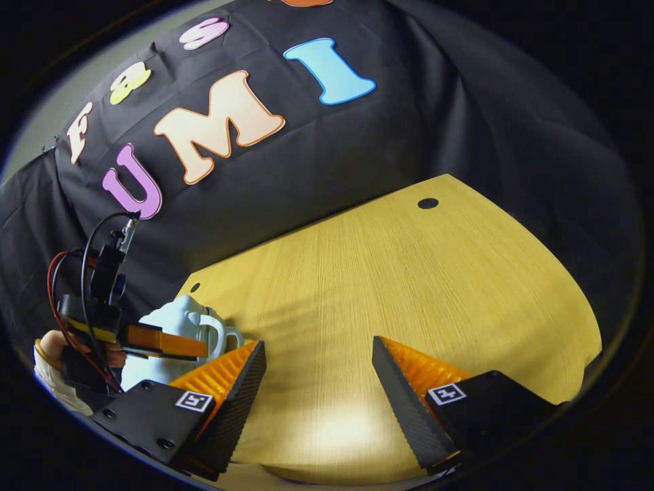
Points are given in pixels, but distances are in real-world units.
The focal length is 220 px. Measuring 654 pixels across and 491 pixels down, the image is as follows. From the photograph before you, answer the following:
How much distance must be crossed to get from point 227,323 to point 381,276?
0.398 meters

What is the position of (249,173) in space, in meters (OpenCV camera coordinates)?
(-0.233, -0.252, 0.609)

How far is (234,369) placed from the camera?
10.3 centimetres

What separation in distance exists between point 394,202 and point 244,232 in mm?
518

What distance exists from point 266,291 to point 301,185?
0.370 m

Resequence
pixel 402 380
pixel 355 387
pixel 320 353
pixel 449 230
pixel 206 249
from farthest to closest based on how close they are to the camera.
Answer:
pixel 206 249 → pixel 449 230 → pixel 320 353 → pixel 355 387 → pixel 402 380

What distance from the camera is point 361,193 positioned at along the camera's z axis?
0.683 meters

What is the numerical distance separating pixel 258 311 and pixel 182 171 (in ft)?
1.848

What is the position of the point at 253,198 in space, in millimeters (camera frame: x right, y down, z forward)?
(-234, -172, 659)

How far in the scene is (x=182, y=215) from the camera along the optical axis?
0.661 meters

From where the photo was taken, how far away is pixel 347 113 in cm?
53.0

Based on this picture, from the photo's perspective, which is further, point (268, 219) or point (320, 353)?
point (268, 219)

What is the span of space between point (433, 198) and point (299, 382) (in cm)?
60.8

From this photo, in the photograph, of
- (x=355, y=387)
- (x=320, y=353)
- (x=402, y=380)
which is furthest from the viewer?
(x=320, y=353)

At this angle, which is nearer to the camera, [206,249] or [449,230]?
[449,230]

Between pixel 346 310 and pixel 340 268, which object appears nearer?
pixel 346 310

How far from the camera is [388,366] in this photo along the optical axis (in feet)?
0.350

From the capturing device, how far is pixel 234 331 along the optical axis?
374mm

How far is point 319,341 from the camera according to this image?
1.137 ft

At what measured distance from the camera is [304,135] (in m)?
0.560

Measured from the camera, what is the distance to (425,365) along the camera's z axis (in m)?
0.101

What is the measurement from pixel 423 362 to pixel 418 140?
0.714m

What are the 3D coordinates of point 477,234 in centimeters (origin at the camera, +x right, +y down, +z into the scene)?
(32.4, -3.1, 39.0)
